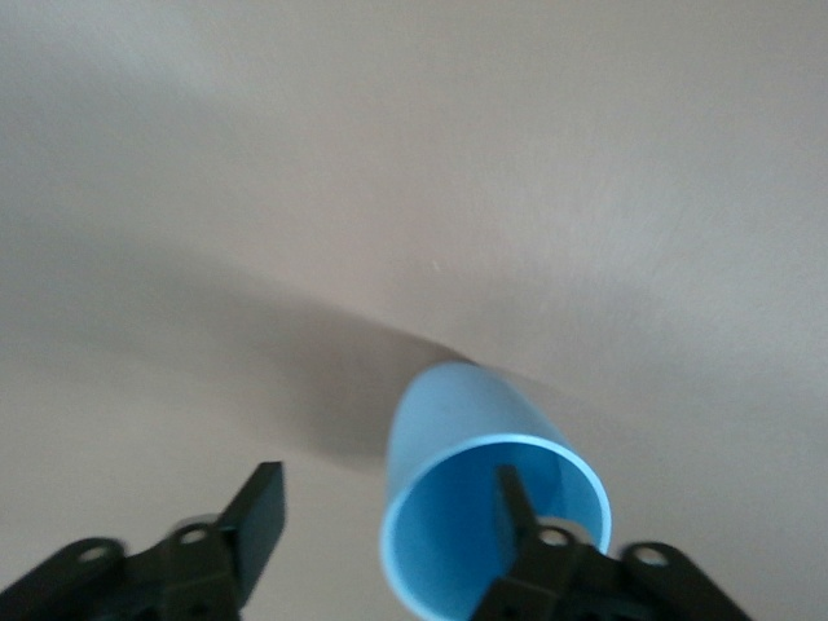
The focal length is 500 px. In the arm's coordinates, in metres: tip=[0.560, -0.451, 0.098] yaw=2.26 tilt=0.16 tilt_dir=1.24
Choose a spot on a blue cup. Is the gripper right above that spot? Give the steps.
Blue cup: at (463, 423)
Where the gripper would land: (386, 505)
Error right in the picture ≈ 0.028 m
Error up in the picture ≈ 0.024 m
Picture right, in the arm's axes = (cos(yaw), sin(yaw)) = (cos(2.26), sin(2.26)) = (-0.636, 0.772)
Picture up, in the arm's axes = (-sin(yaw), cos(yaw)) = (-0.772, -0.636)
Move = error right · picture right + error up · picture up = 0.028 · (-0.636, 0.772) + 0.024 · (-0.772, -0.636) = (-0.036, 0.006) m
Target = tip + move = (0.560, -0.451) + (-0.036, 0.006) = (0.524, -0.445) m
Distance to move = √((-0.036)² + 0.006²) = 0.036 m
Lined up (within 0.02 m)? 0.036 ≥ 0.02, so no
